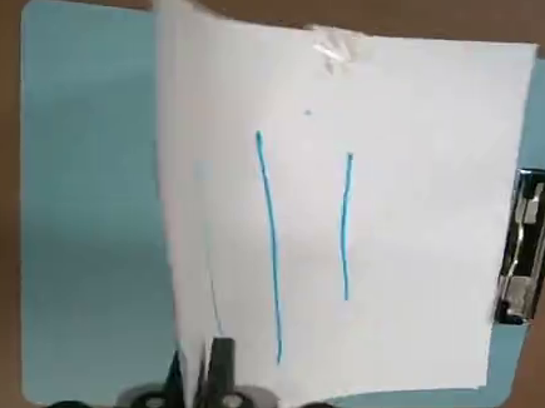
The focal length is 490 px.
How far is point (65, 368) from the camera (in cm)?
28.0
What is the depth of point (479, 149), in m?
0.276
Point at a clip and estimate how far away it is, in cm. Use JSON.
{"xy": [530, 244], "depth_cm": 29.5}
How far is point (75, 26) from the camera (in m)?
0.238
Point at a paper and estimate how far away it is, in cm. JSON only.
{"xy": [358, 214], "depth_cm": 27.6}
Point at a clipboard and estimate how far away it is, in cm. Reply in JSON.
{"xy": [89, 214], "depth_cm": 26.1}
